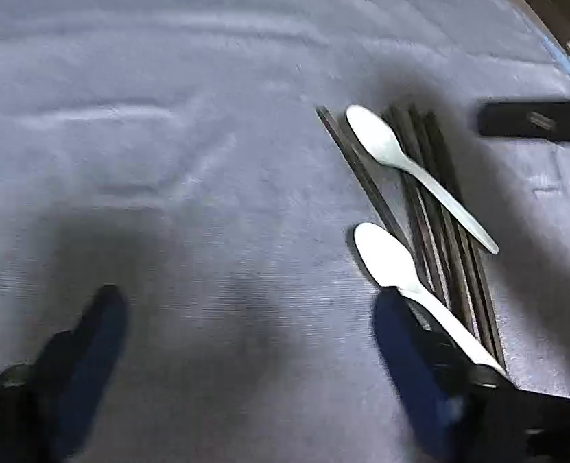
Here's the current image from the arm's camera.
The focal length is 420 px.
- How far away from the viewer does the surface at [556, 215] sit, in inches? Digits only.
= 12.2
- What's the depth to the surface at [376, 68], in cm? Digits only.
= 33.8
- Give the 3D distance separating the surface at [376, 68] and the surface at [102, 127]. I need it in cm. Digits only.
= 23.1
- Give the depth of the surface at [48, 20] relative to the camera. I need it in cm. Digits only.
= 27.5
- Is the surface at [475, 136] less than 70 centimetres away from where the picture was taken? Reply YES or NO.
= YES
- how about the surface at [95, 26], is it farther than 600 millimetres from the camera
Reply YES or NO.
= NO
